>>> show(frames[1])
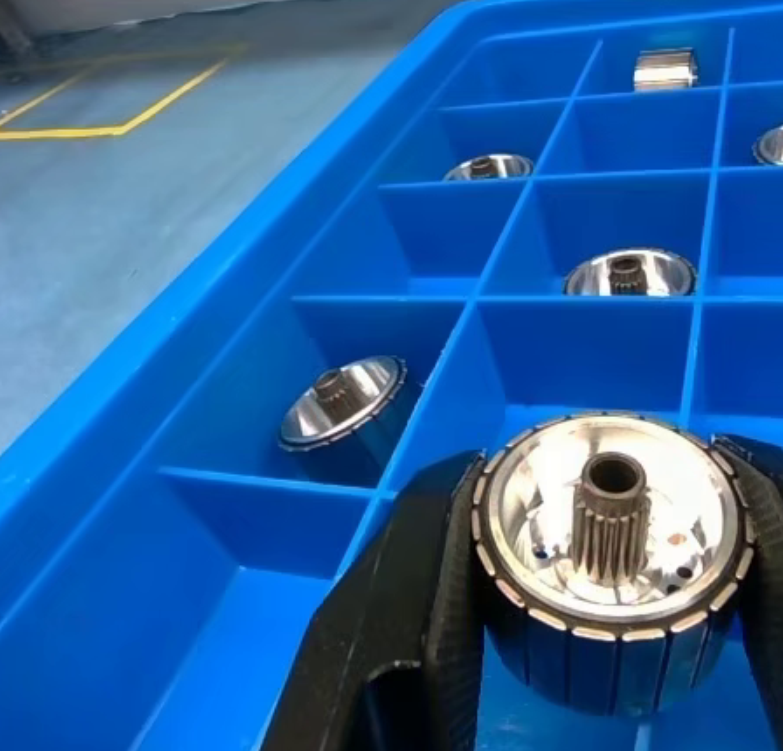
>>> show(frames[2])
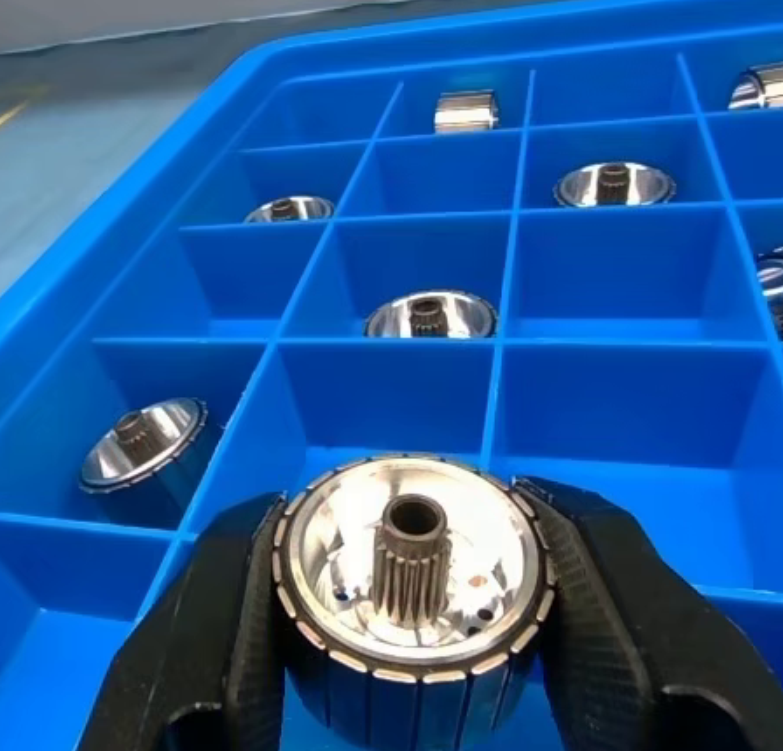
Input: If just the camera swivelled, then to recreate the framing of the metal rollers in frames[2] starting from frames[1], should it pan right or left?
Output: Right
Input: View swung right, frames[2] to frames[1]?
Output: No
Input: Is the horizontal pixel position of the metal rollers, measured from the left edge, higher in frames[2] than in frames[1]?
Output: No
